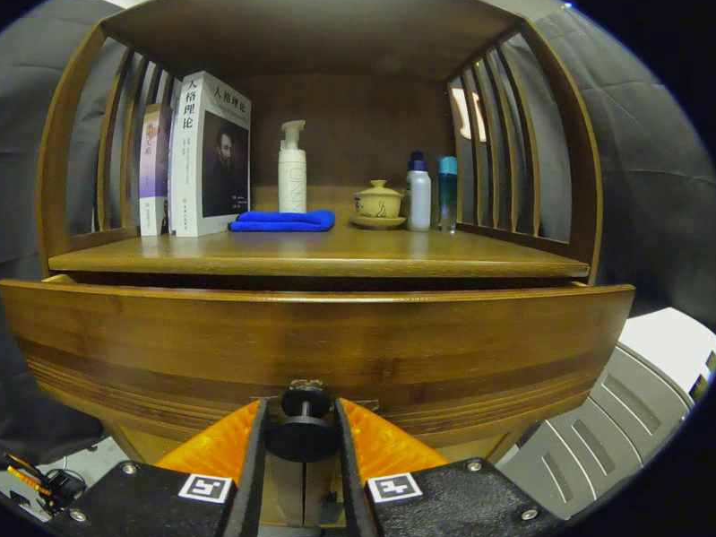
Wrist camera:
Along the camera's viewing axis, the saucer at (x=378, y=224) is 43.1 centimeters out.
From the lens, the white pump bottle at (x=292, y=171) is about 41.6 centimeters away.
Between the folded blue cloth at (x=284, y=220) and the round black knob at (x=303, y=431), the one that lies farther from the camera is the folded blue cloth.
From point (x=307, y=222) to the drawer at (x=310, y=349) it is 27.8 centimeters.
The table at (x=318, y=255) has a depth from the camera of 21.5 centimeters.
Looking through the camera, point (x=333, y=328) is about 14.1 centimeters away.
